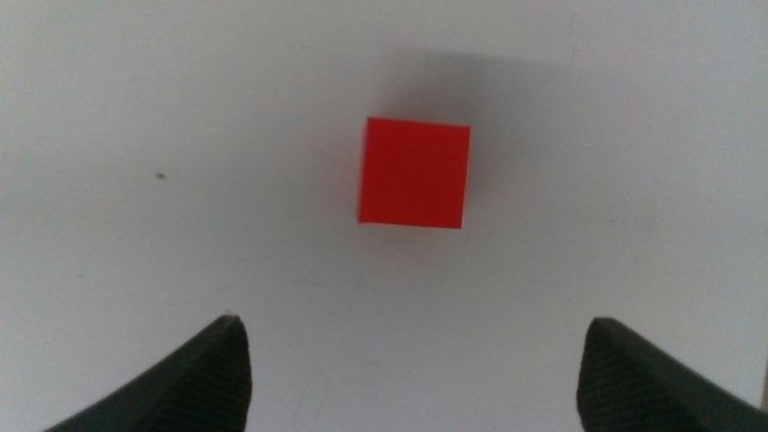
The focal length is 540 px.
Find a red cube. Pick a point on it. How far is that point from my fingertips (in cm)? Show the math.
Where the fingertips would meet: pixel (414, 359), depth ~ 11.9 cm
Red cube: pixel (413, 172), depth ~ 25.1 cm
Ahead = object depth - fingertip depth = 25.1 - 11.9 = 13.2 cm
Right of the fingertips ~ 0.7 cm
Down from the fingertips ~ -5.1 cm
Total distance = sqrt(ahead**2 + right**2 + down**2) = sqrt(13.2**2 + 0.7**2 + (-5.1)**2) = 14.2 cm
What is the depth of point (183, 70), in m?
0.286
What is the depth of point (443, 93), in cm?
29.9
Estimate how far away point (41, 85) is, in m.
0.281
